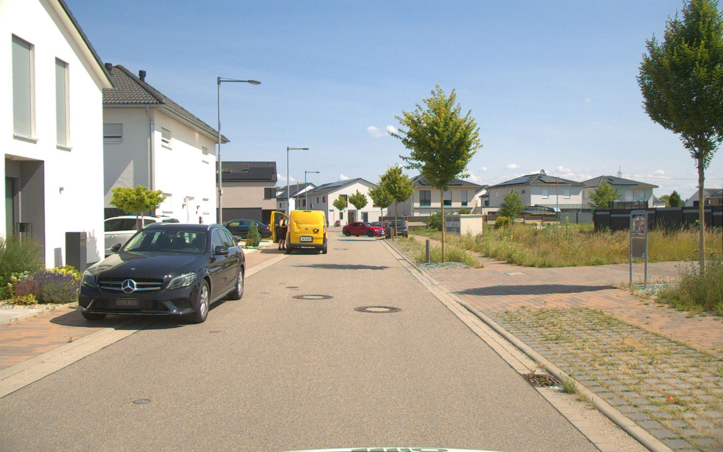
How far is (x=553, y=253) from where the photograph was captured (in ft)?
68.4

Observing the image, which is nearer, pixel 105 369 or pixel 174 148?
pixel 105 369

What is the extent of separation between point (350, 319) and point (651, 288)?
6593mm

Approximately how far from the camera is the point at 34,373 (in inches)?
240

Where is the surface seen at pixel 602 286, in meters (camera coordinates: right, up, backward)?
(5.09, -1.33, -13.18)

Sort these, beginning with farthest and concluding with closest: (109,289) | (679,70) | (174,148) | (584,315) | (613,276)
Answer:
(174,148)
(613,276)
(679,70)
(584,315)
(109,289)

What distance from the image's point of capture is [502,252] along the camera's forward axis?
23.0 metres

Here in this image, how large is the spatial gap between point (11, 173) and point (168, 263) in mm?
8637

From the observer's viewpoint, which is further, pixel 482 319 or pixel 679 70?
pixel 679 70

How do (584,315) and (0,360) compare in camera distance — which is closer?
(0,360)

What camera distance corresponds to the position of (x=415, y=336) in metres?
8.29

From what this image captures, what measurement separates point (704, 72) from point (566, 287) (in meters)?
5.02

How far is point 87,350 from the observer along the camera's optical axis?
719 centimetres

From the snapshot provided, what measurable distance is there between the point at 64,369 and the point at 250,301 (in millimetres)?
5513

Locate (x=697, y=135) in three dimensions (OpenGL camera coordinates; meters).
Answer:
(7.04, 1.76, -12.99)

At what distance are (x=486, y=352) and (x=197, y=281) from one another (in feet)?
14.3

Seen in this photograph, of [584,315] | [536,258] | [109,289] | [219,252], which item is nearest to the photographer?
[109,289]

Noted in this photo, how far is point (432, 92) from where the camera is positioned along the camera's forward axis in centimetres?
2054

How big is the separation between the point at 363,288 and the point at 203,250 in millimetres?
4591

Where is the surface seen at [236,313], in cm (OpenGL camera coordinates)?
(-219, -145, -1015)

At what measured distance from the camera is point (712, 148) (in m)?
12.9

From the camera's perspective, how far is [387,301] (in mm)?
12057

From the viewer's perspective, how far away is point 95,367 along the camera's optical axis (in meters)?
6.33
